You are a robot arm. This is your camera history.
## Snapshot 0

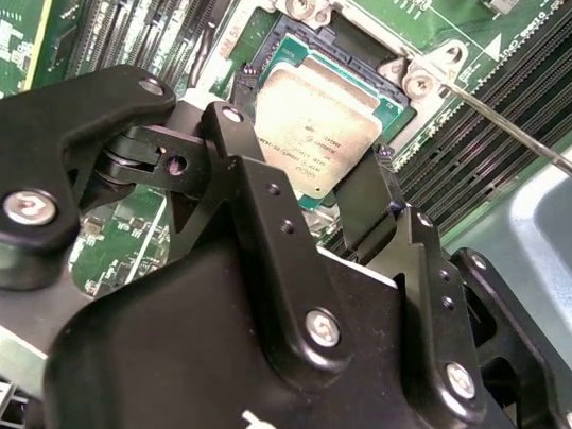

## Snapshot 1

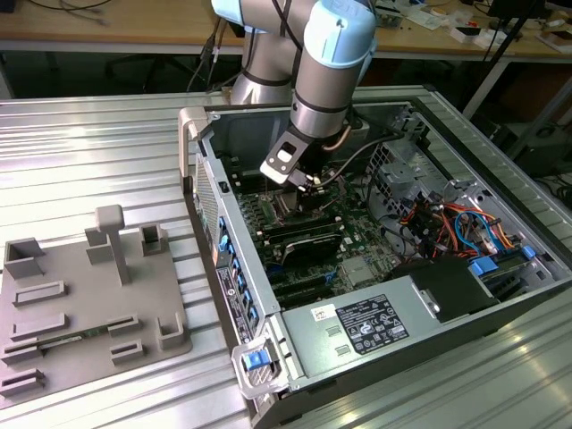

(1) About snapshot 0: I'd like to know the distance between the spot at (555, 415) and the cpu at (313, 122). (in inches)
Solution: 4.1
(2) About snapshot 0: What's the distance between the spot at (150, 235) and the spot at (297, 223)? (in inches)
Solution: 4.8
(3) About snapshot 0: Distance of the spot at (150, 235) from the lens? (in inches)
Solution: 7.5
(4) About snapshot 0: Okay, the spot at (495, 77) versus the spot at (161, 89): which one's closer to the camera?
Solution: spot at (161, 89)
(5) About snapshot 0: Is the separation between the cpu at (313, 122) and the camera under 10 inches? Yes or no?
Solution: yes
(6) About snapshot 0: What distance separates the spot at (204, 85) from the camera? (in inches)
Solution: 5.6
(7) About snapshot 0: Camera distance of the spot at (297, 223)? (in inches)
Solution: 3.4
